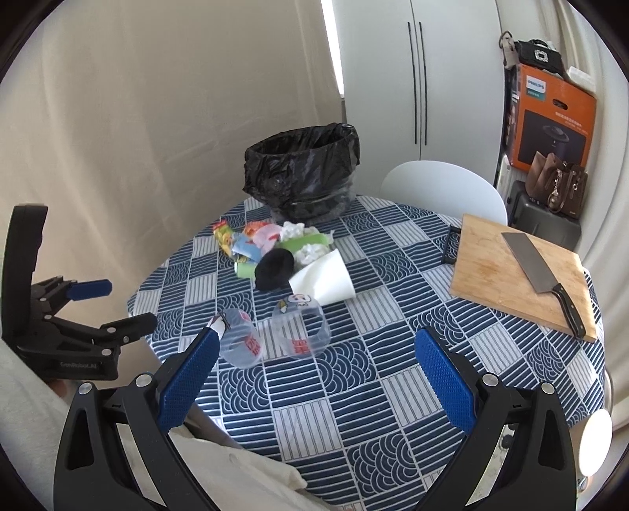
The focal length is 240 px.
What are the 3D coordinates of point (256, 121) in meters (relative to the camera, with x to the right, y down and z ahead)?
(-0.232, -0.566, 0.847)

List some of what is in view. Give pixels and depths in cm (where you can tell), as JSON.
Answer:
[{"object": "wooden cutting board", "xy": [507, 275], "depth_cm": 33.3}, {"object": "cleaver", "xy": [539, 271]}]

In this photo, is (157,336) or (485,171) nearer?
(157,336)

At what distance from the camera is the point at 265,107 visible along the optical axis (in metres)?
0.857

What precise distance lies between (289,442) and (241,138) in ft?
3.097

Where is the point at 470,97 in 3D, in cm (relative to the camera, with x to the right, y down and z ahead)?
(84.2, -87.7, 86.6)

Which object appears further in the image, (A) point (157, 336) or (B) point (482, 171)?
(B) point (482, 171)

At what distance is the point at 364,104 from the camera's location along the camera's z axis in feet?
4.121

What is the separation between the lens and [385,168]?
1484mm

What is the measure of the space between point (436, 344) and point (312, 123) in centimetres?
129.6

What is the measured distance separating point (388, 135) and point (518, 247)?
47.76 inches

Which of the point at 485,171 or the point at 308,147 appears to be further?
the point at 485,171

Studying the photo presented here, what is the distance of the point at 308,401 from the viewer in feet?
0.892

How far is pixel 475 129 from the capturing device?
0.969 meters

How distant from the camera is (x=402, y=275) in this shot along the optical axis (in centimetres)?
40.2

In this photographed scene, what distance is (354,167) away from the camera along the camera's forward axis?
492mm

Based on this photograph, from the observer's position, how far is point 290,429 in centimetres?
24.5

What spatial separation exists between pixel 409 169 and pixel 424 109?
0.822 metres
